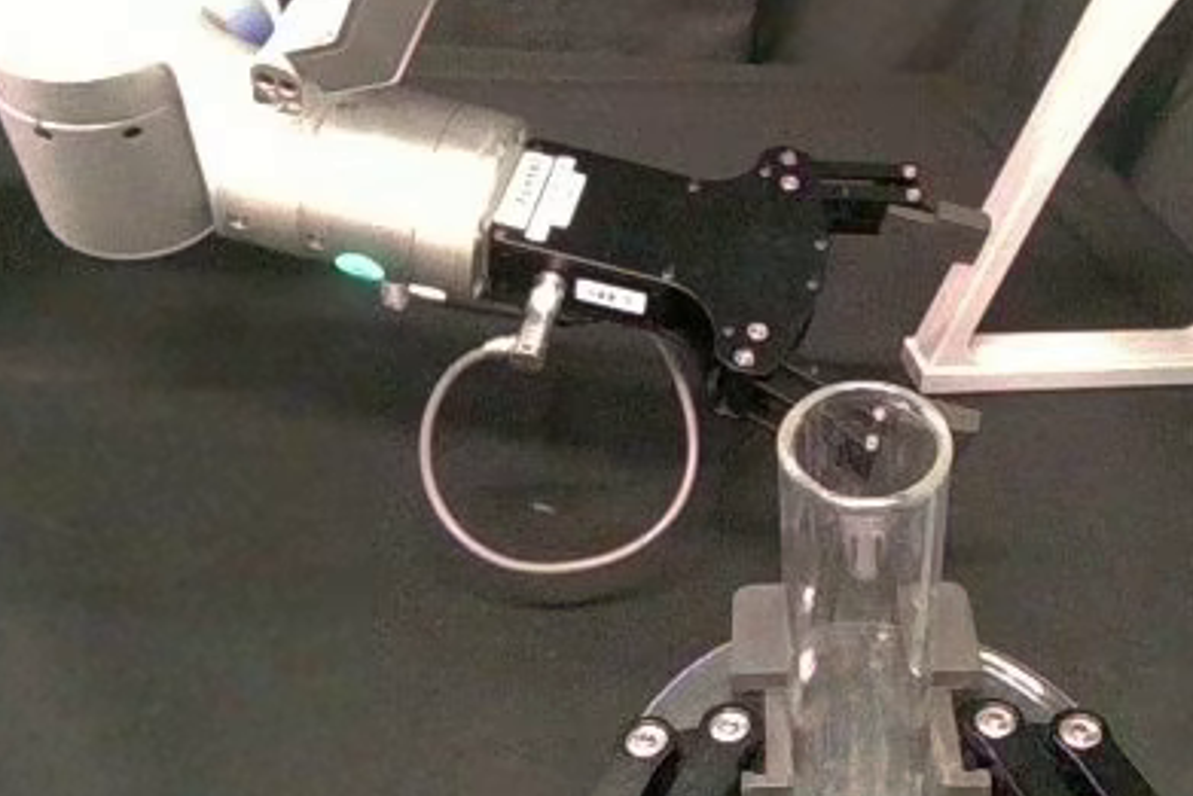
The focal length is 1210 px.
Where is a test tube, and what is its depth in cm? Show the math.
Pixel: (868, 446)
Edge pixels: (791, 623), (929, 623)
Span in the image = 929 - 791 = 138 px
Real span: about 1.5 cm
Distance = focal length * real span / span in the image = 1210 * 1.5 / 138 = 13.2 cm
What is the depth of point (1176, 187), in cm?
91.3
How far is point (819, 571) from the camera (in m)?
0.127
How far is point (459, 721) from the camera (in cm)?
33.9
